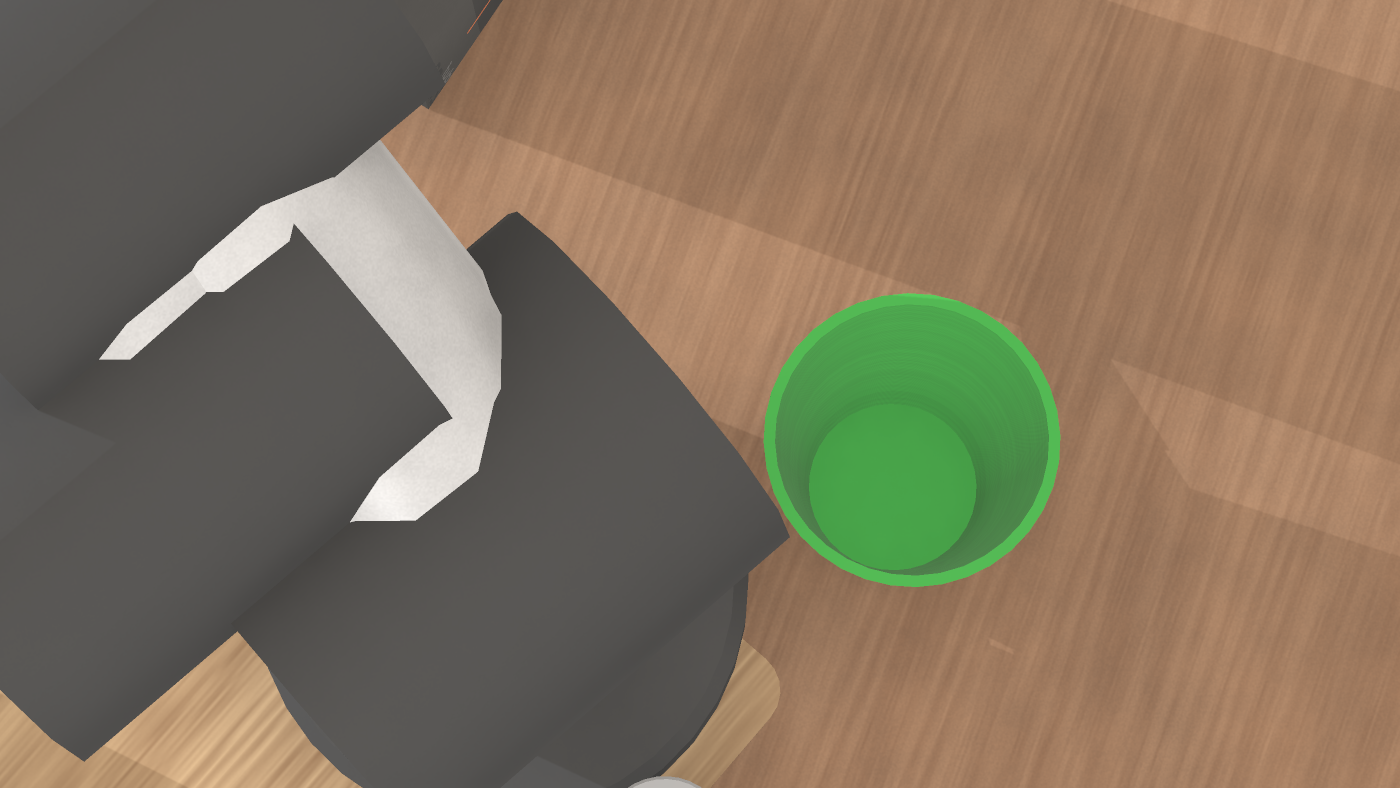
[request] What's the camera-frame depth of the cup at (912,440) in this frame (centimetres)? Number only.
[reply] 100.9
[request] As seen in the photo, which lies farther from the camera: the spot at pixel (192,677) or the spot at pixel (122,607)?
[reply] spot at pixel (192,677)
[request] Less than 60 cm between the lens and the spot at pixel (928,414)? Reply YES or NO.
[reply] NO
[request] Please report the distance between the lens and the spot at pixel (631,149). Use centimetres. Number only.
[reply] 102.7
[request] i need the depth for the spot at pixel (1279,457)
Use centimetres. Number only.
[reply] 101.2
